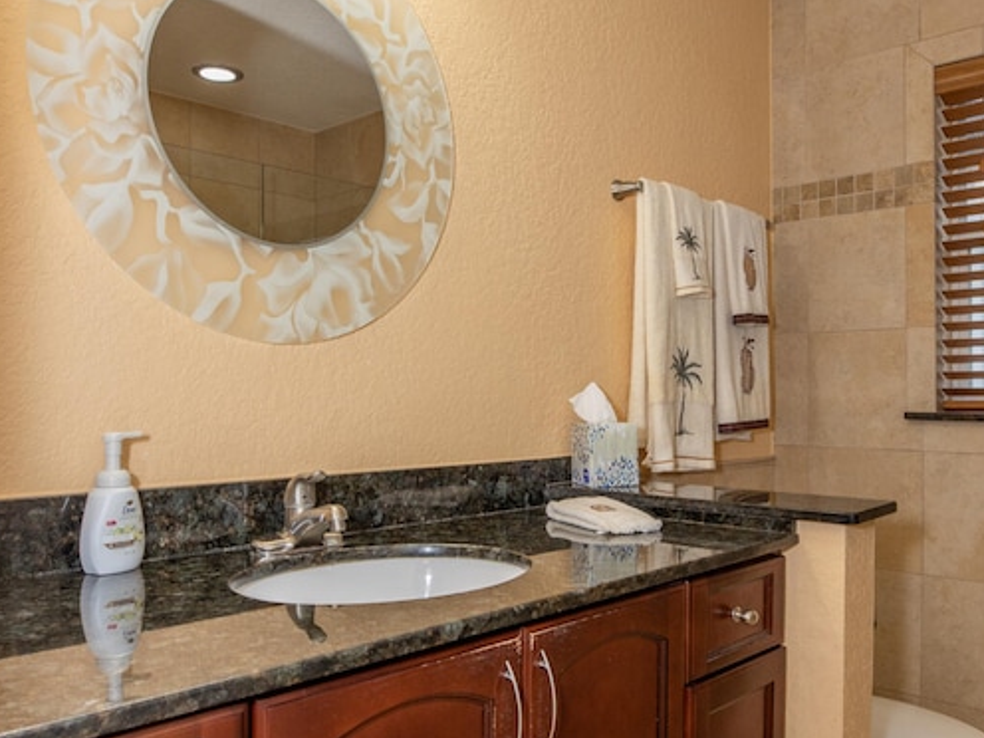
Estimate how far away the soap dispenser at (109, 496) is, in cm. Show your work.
Edge pixels: (113, 432), (111, 576)
Physical span ≈ 18.8 cm
Span in the image = √((113 − 111)² + (576 − 432)²) = 144 px
Focal length ≈ 910 px
Depth = focal length × physical span / span in the image = 910 × 18.8 / 144 = 118.8 cm
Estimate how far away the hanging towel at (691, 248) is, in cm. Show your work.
Edge pixels: (686, 190), (694, 297)
Physical span ≈ 26.1 cm
Span in the image = √((694 − 686)² + (297 − 190)²) = 107 px
Depth = focal length × physical span / span in the image = 910 × 26.1 / 107 = 222.0 cm
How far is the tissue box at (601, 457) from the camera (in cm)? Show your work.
Edge pixels: (605, 423), (605, 493)
Physical span ≈ 14.6 cm
Span in the image = 493 − 423 = 70 px
Depth = focal length × physical span / span in the image = 910 × 14.6 / 70 = 189.8 cm
